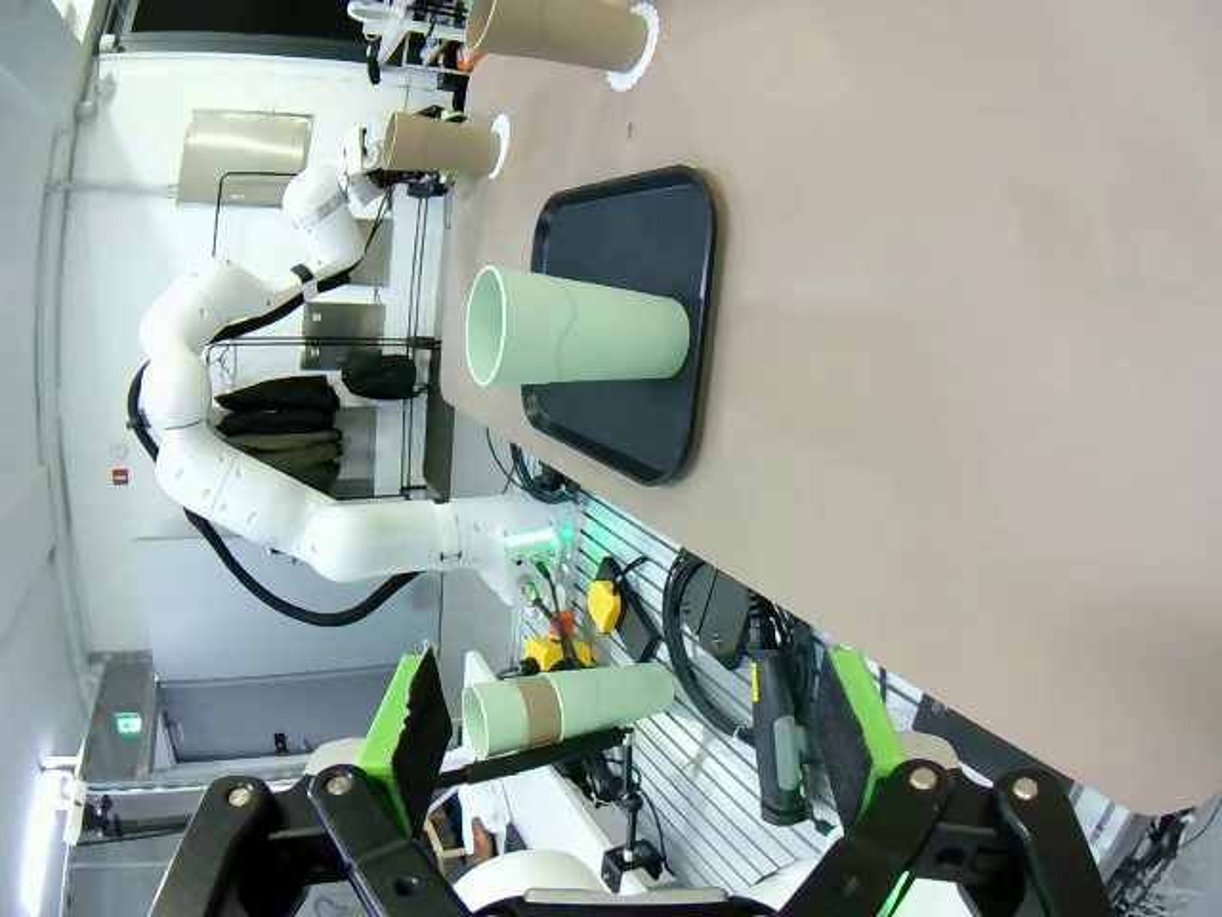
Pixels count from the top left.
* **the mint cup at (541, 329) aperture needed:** 7.3 cm
